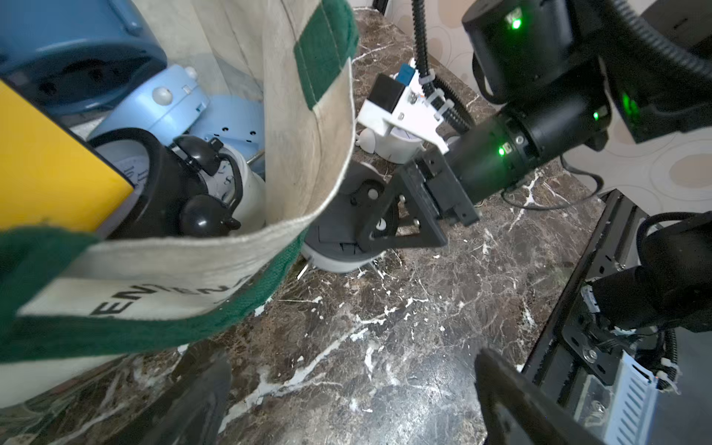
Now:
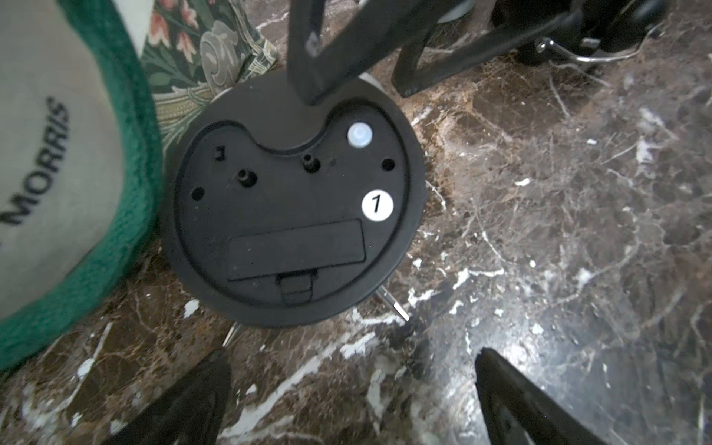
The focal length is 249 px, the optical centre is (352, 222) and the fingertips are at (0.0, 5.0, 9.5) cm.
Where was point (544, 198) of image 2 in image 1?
[445, 265]
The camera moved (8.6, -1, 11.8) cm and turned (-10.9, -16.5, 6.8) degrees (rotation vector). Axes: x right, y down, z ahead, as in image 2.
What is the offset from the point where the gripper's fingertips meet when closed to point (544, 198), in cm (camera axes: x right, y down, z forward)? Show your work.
Match in image 1: (445, 265)
Lens distortion: small
Corrected for the turn = (445, 265) rotated by (10.9, 16.5, -6.8) degrees = (540, 202)
Shift in x = 540 - 544 = -4 px, too small to triangulate
Depth by eye: about 15.5 cm
Right of the camera = (x - centre x) * depth / focal length = (544 - 352) * 15.5 / 249 = 12.0 cm
Down from the camera = (y - centre y) * depth / focal length = (198 - 222) * 15.5 / 249 = -1.5 cm
From the fingertips = (right, down, depth) - fingertips = (12.0, -1.5, 15.5) - (0.0, 5.0, 9.5) = (12.0, -6.5, 6.0) cm
Between the fingers? no
